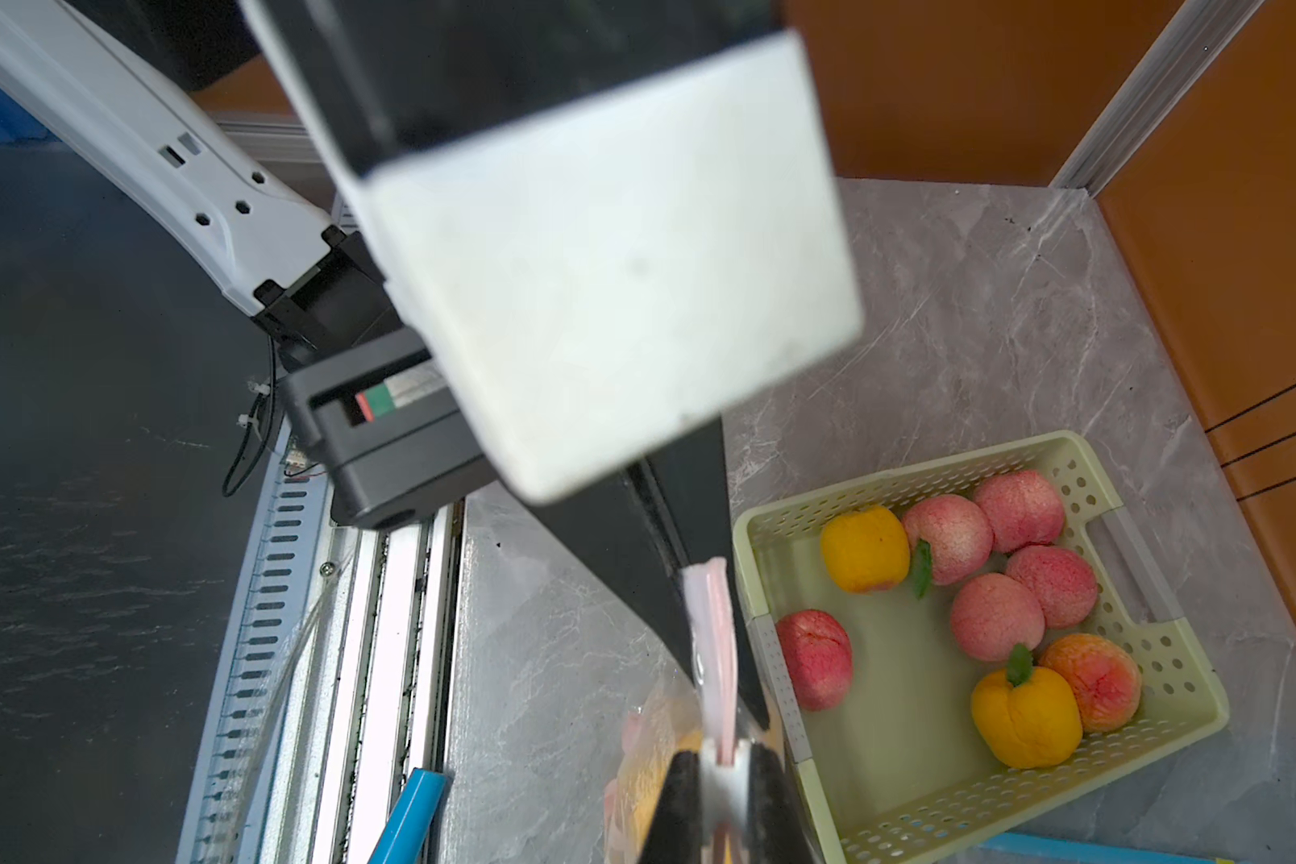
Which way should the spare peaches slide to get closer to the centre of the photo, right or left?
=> left
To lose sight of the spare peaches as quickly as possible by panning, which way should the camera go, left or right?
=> left
